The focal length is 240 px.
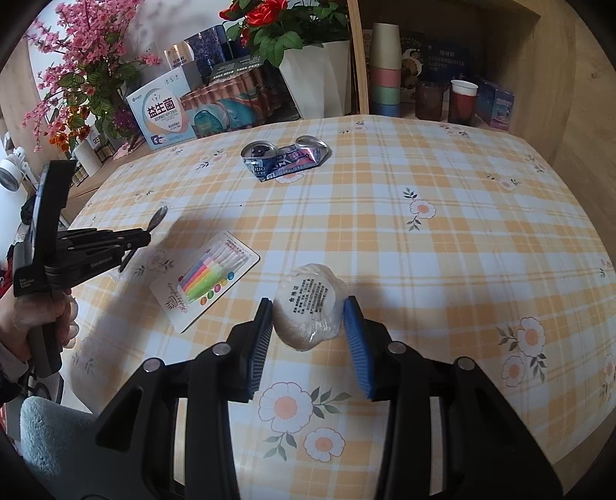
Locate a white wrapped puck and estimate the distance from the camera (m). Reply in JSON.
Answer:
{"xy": [308, 302], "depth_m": 0.117}

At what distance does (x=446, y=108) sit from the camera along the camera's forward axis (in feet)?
1.447

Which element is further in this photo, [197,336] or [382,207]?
[382,207]

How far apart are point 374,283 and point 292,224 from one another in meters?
0.109

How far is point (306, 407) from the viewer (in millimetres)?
137

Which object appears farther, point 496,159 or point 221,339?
point 496,159

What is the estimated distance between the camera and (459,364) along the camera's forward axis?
0.061 metres

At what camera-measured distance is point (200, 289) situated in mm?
214

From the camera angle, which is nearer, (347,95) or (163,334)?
(163,334)

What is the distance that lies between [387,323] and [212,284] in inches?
6.37

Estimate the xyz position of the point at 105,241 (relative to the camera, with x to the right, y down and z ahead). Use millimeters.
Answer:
(-219, -6, 186)

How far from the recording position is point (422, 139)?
1.119 ft

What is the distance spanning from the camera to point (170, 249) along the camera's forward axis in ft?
0.853

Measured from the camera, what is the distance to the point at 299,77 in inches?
15.73

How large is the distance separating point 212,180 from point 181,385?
13.37 inches

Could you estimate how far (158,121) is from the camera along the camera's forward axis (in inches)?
22.40

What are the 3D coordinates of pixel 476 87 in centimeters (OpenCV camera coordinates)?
(36.8, -34.9, 33.0)

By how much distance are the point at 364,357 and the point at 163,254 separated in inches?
10.70
